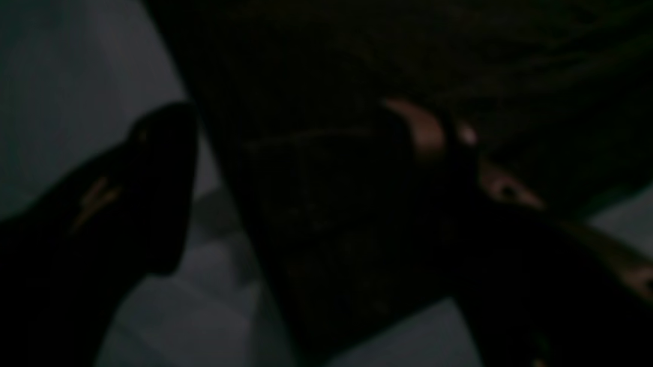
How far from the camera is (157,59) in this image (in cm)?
24.0

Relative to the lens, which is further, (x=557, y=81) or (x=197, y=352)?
(x=557, y=81)

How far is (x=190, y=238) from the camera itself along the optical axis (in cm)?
21.5

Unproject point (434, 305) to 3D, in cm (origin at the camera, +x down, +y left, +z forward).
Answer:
(6.4, -5.6, 22.2)

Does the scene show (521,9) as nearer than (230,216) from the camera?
No

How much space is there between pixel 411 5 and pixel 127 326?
0.849 ft

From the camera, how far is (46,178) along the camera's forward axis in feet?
0.70

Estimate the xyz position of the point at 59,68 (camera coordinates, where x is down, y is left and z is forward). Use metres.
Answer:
(-0.069, 0.161, 0.231)

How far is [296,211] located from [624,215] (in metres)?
0.19

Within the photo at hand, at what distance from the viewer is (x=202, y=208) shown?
0.22m

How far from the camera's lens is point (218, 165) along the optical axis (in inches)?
8.95

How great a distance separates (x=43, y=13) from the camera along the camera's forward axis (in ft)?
0.79

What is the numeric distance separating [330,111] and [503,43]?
5.08 inches

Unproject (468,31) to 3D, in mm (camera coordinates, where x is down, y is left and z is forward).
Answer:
(-102, -94, 274)

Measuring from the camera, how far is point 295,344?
0.680 feet

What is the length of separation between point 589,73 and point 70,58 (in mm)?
330

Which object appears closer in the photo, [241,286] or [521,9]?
[241,286]

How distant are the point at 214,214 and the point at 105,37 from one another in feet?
0.44

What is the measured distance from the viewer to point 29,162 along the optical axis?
214mm

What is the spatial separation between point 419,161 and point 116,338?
0.18 m

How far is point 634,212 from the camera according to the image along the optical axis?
251 mm
